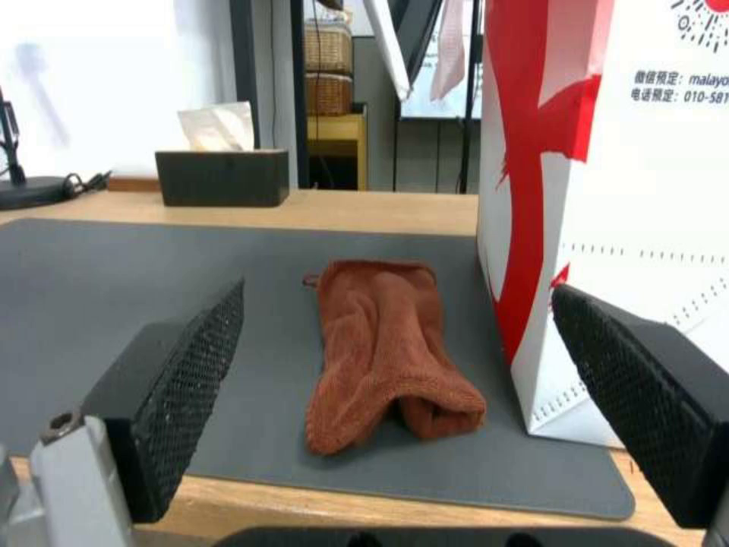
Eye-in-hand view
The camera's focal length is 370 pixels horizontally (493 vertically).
Operator: I'm trying to figure out how much farther back the point at 359,308 is than the point at 326,407. Any idea?
Robot: 0.081 m, approximately.
Operator: Please determine how far apart the towel @ 387,350 and the point at 711,301 are.
Robot: The distance is about 0.182 m.
Operator: Of the point at 711,301 and the point at 421,275, which one is farther from the camera?
Robot: The point at 421,275, I'd say.
Operator: What is the true 3D distance from the point at 359,308 to the point at 326,407?
Robot: That's roughly 0.091 m.
